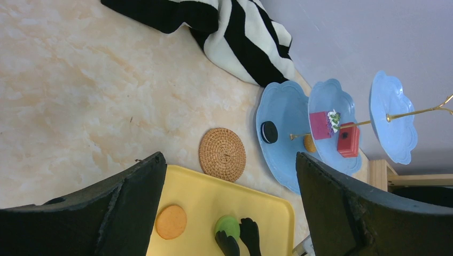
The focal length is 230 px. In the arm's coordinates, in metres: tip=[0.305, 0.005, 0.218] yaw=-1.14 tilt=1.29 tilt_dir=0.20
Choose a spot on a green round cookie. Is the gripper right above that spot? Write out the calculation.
Green round cookie: pixel (227, 224)
Where the gripper would land: (133, 182)
Gap right in the picture ≈ 0.148 m
Gap up in the picture ≈ -0.054 m
Picture right, in the arm's axes = (cos(yaw), sin(yaw)) = (cos(-1.14), sin(-1.14)) = (0.418, -0.909)
Picture up, in the arm's axes = (-sin(yaw), cos(yaw)) = (0.909, 0.418)
Move = gap right × picture right + gap up × picture up = 0.148 × (0.418, -0.909) + (-0.054) × (0.909, 0.418) = (0.013, -0.157) m
Target = tip + move = (0.305, 0.005) + (0.013, -0.157) = (0.318, -0.152) m
Length of the move = √(0.013² + (-0.157)²) = 0.158 m
Lined up (within 0.02 m)? 0.158 ≥ 0.02, so no
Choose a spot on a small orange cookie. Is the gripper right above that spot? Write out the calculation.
Small orange cookie: pixel (172, 218)
Where the gripper would land: (133, 182)
Gap right in the picture ≈ 0.053 m
Gap up in the picture ≈ -0.043 m
Picture right, in the arm's axes = (cos(yaw), sin(yaw)) = (cos(-1.14), sin(-1.14)) = (0.418, -0.909)
Picture up, in the arm's axes = (-sin(yaw), cos(yaw)) = (0.909, 0.418)
Move = gap right × picture right + gap up × picture up = 0.053 × (0.418, -0.909) + (-0.043) × (0.909, 0.418) = (-0.017, -0.066) m
Target = tip + move = (0.305, 0.005) + (-0.017, -0.066) = (0.288, -0.061) m
Length of the move = √((-0.017)² + (-0.066)²) = 0.068 m
Lined up (within 0.02 m)? 0.068 ≥ 0.02, so no
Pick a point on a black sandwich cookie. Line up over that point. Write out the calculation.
Black sandwich cookie: pixel (269, 134)
Where the gripper would land: (133, 182)
Gap right in the picture ≈ 0.250 m
Gap up in the picture ≈ 0.113 m
Picture right, in the arm's axes = (cos(yaw), sin(yaw)) = (cos(-1.14), sin(-1.14)) = (0.418, -0.909)
Picture up, in the arm's axes = (-sin(yaw), cos(yaw)) = (0.909, 0.418)
Move = gap right × picture right + gap up × picture up = 0.250 × (0.418, -0.909) + 0.113 × (0.909, 0.418) = (0.207, -0.180) m
Target = tip + move = (0.305, 0.005) + (0.207, -0.180) = (0.512, -0.175) m
Length of the move = √(0.207² + (-0.180)²) = 0.274 m
Lined up before the move (within 0.02 m)? 0.274 ≥ 0.02, so no
